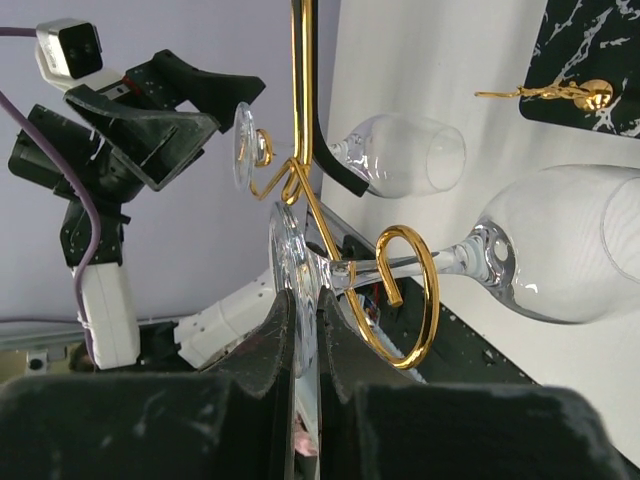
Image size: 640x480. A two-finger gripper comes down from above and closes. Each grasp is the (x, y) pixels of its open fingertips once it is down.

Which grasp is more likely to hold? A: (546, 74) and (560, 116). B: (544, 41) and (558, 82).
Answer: A

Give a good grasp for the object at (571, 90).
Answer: [[553, 112], [562, 71]]

